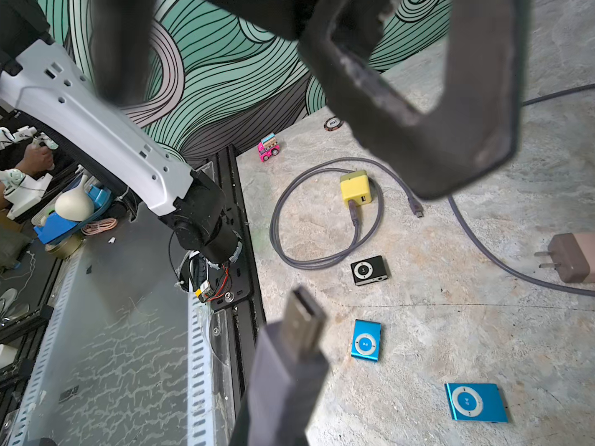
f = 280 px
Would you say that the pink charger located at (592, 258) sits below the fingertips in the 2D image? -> no
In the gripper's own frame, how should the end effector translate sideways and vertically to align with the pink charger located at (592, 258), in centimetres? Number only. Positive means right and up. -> (+30.4, -4.4)
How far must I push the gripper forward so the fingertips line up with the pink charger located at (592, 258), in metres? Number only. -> 0.165
